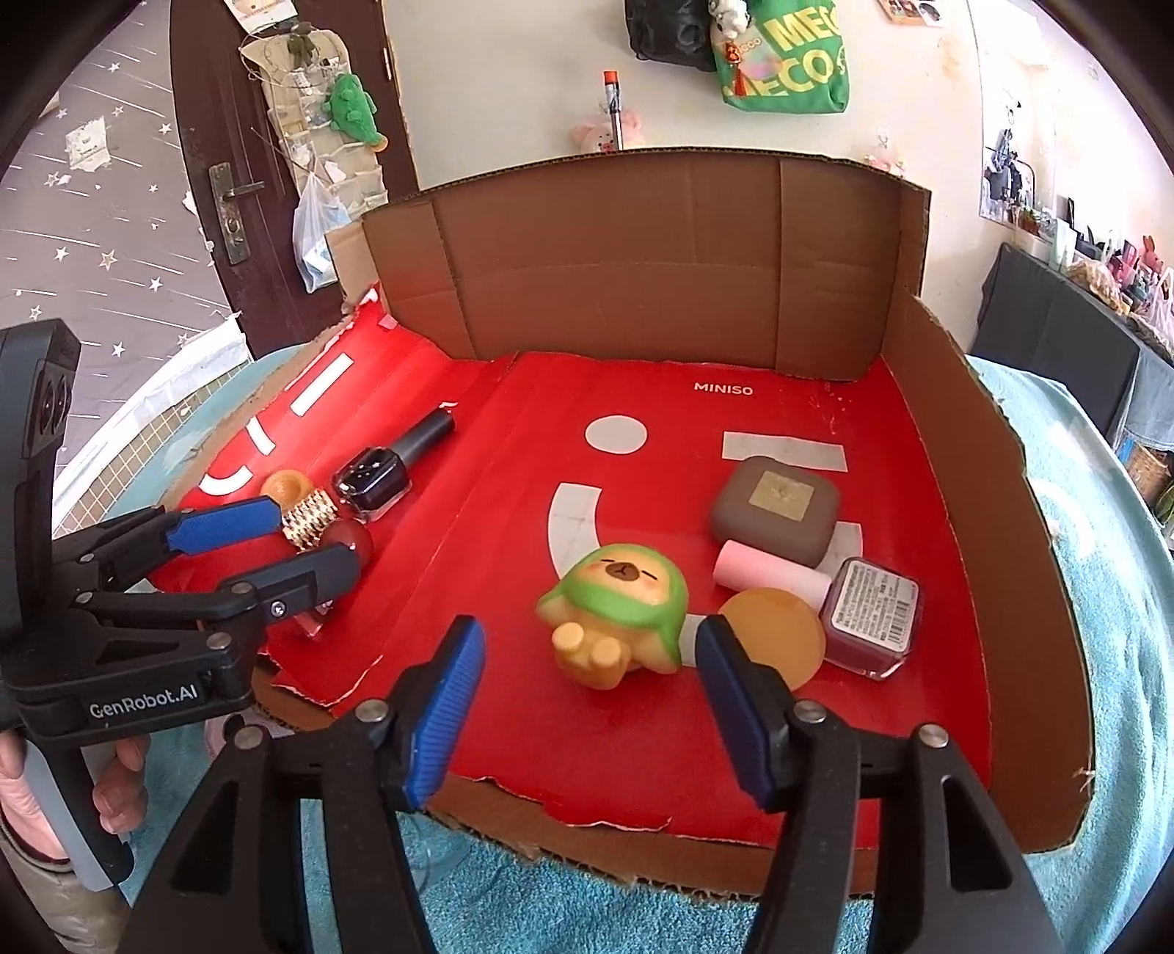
- How wide is the green-capped toy @ column 617, row 610, so I know how far to open the claw, in centimetres?
- 4.1 centimeters.
- Range to the green-capped toy @ column 617, row 610, in centimetres?
- 12.2 centimeters.
